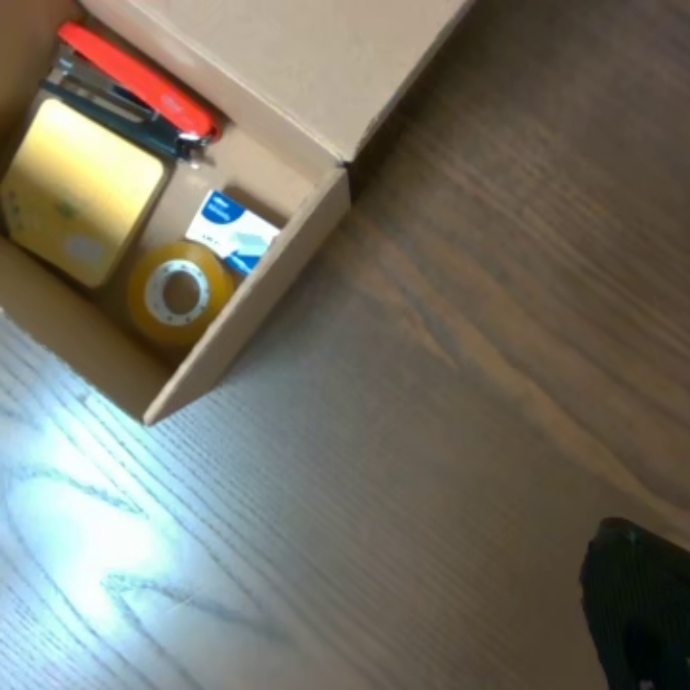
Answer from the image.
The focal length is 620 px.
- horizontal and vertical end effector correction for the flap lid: Right 0.7 inches, then up 2.8 inches.
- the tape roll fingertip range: 10.1 inches.
